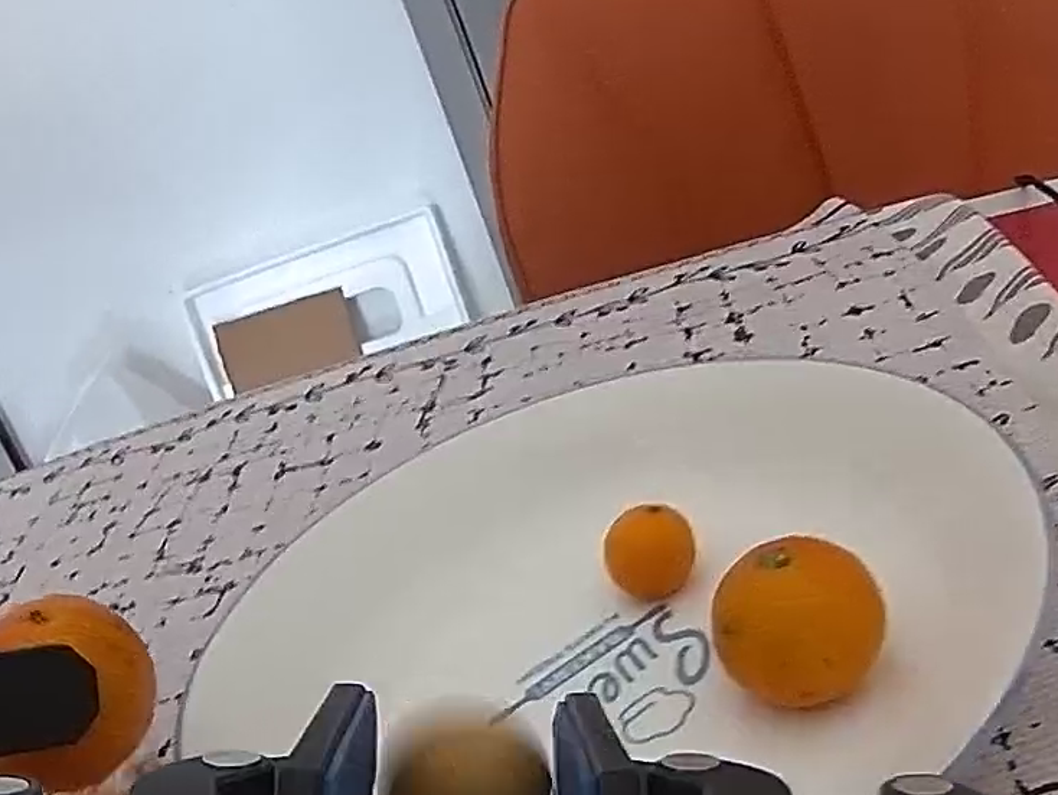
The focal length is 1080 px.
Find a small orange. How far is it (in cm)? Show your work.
Location: (799, 606)
Endpoints: (798, 536), (798, 707)
Apparent size = 707 - 536 = 171 px
True size ≈ 3.7 cm
Depth = focal length * true size / apparent size = 1080 * 3.7 / 171 = 23.4 cm
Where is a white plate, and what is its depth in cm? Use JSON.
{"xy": [454, 580], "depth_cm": 30.8}
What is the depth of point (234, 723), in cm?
25.1
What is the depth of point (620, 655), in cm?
26.7
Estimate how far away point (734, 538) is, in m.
0.285
